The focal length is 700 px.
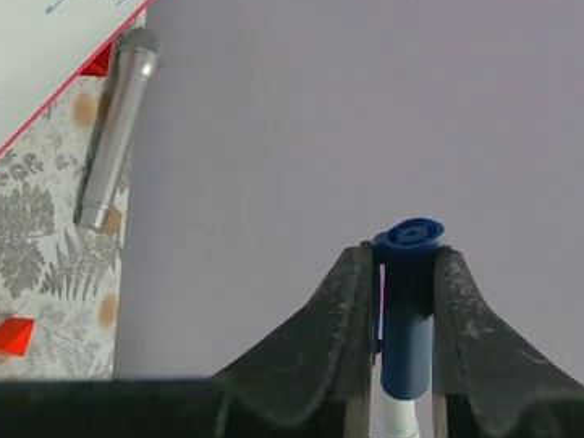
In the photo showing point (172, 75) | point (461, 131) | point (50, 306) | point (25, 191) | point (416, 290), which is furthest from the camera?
point (172, 75)

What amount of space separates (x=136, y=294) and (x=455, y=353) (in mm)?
864

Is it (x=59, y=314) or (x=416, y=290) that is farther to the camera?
(x=59, y=314)

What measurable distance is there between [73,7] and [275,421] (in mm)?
448

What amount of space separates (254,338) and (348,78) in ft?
1.113

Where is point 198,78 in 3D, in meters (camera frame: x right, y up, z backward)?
(-0.115, 0.178, -0.897)

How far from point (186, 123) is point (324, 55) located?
193 mm

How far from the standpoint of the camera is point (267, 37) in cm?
87.3

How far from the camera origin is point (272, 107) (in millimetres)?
873

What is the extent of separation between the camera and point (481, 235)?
807 mm

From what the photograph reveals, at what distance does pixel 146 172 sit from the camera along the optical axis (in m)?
0.914

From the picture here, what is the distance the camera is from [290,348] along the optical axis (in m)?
0.089

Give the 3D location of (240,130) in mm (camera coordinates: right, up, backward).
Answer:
(-61, 112, -884)

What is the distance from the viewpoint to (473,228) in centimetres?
80.9

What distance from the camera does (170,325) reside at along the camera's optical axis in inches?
35.84

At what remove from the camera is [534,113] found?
78.7cm

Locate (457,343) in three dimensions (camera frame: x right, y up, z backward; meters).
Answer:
(0.021, -0.016, -0.087)

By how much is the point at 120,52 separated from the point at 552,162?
511 millimetres

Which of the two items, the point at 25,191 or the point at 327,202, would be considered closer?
the point at 25,191

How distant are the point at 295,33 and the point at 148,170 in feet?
0.830

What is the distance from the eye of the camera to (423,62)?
82.2 cm

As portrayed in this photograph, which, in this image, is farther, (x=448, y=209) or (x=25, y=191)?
(x=448, y=209)

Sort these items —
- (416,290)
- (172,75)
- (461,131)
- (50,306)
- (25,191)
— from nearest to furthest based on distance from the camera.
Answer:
(416,290) → (25,191) → (50,306) → (461,131) → (172,75)
